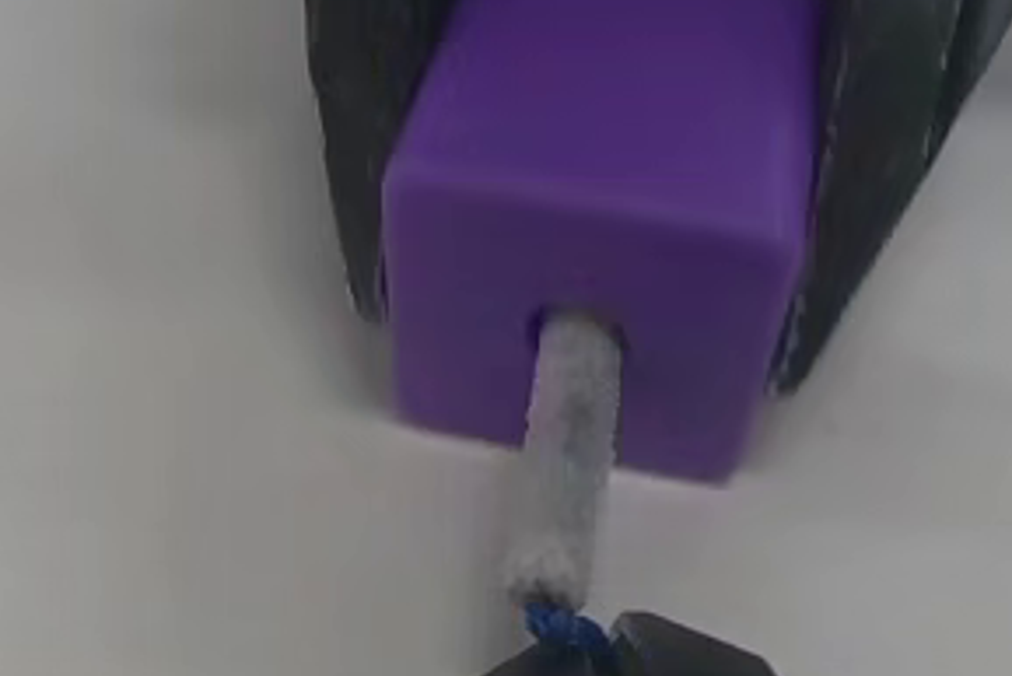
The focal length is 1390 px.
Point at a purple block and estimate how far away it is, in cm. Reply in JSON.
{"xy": [604, 159], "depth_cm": 9.5}
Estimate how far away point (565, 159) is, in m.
0.095
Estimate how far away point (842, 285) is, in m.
0.103
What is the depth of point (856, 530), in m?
0.111
